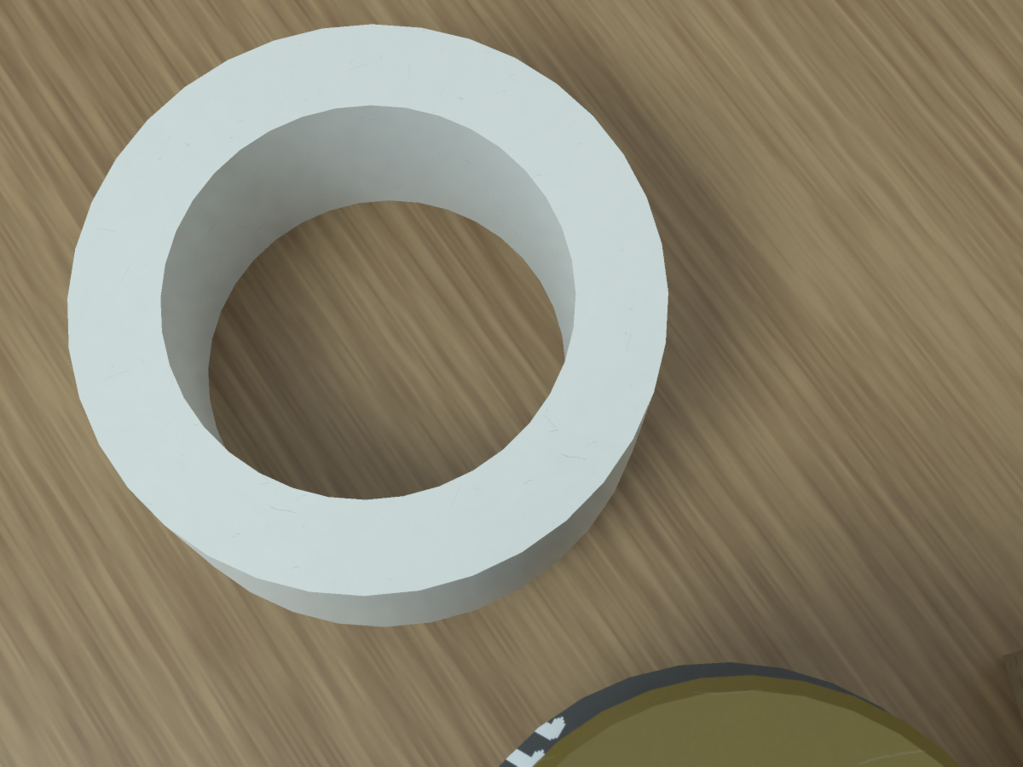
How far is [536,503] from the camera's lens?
27.6 cm

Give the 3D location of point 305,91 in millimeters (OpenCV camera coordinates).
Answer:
(-39, -55, 297)

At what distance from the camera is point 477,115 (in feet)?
0.971

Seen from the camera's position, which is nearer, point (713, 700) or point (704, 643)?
point (713, 700)

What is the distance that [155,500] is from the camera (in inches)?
10.87

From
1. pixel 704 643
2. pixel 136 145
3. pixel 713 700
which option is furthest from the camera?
pixel 704 643

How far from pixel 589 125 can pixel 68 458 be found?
0.424 feet

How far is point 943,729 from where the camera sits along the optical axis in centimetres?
31.4

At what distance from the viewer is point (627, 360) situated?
11.16 inches

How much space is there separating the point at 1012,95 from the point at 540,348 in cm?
12.1

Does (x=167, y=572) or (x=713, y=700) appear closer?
(x=713, y=700)

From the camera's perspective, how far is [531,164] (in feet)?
0.963

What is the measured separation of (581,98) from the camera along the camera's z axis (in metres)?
0.349

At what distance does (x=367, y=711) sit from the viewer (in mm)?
314

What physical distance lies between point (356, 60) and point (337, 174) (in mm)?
33

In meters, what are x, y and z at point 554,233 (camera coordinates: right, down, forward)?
(0.008, -0.029, 0.300)

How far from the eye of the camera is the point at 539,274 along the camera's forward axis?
1.100 ft

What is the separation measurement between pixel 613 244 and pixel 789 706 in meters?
0.120

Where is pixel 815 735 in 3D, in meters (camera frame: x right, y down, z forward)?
(0.037, 0.042, 0.188)

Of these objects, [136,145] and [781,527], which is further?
[781,527]

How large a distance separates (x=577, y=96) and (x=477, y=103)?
58 mm

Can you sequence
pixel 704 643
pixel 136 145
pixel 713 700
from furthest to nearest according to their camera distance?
1. pixel 704 643
2. pixel 136 145
3. pixel 713 700

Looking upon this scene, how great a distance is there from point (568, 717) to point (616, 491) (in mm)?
122
